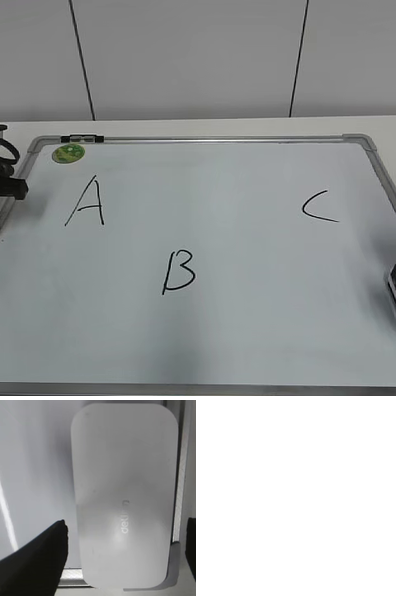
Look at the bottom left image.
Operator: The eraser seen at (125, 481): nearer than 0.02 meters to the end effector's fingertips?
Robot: Nope
